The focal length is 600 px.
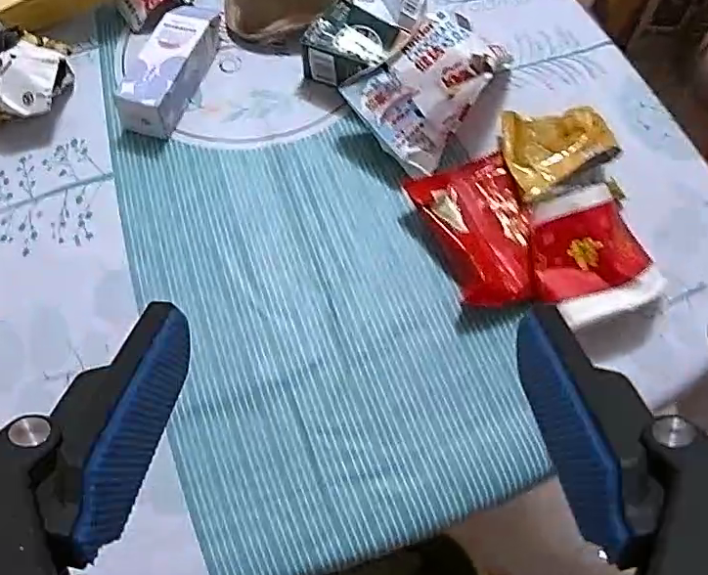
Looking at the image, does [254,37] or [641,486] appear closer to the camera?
[641,486]

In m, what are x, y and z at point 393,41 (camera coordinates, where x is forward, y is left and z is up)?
(0.394, -0.028, 0.171)

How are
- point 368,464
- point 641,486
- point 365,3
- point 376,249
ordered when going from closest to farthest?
1. point 641,486
2. point 368,464
3. point 376,249
4. point 365,3

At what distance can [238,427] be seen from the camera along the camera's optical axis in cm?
32.2

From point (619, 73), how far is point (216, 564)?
475 millimetres

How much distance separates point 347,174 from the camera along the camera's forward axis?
396mm

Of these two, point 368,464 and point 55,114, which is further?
point 55,114

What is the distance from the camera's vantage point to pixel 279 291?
35.7 cm

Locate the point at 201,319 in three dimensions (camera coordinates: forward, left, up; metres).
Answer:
(0.346, 0.088, -0.021)

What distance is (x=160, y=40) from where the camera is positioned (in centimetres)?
39.0

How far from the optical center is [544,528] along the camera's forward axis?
0.950 meters

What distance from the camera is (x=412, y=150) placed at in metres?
0.379

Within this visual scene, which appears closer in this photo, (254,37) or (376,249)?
(376,249)

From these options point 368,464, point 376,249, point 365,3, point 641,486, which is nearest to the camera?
point 641,486

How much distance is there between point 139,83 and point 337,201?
0.159 meters

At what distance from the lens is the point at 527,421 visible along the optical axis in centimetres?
33.3

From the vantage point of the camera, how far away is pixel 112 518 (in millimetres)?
87

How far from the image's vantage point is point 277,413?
0.327 metres

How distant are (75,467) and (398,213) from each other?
0.321m

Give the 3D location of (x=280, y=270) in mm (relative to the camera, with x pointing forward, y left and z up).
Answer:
(364, 45, 10)

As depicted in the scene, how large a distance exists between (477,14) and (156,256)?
1.109 ft

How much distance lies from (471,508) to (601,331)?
138 mm

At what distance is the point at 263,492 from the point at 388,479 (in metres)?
0.066
